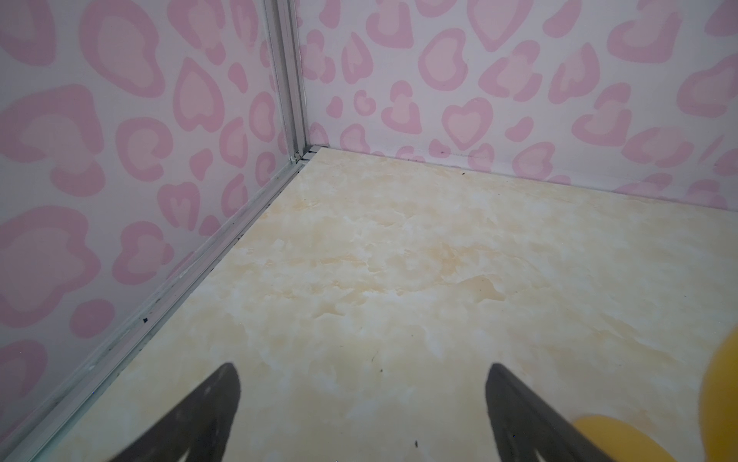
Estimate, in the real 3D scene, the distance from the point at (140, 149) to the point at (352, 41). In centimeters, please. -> About 31.2 centimeters
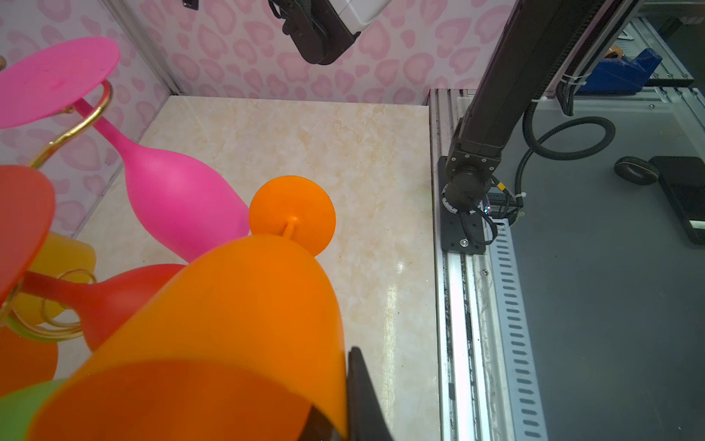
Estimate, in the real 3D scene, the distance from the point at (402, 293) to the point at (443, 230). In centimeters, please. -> About 13.0 centimeters
